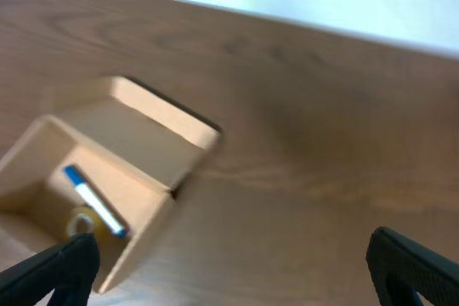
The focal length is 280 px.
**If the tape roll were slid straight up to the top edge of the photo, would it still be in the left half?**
Yes

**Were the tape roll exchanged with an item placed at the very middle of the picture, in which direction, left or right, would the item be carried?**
Left

